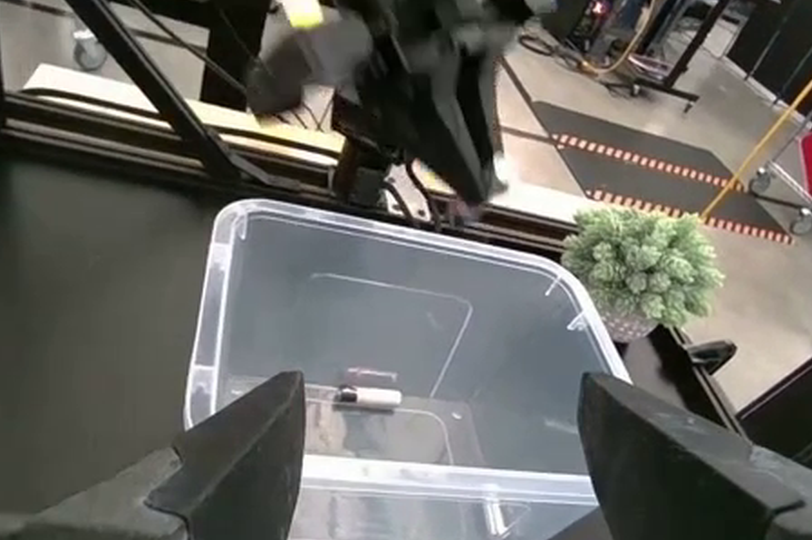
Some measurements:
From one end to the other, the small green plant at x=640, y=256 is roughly 15 cm.
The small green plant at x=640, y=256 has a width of 10 cm.
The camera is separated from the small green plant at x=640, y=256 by 55 cm.
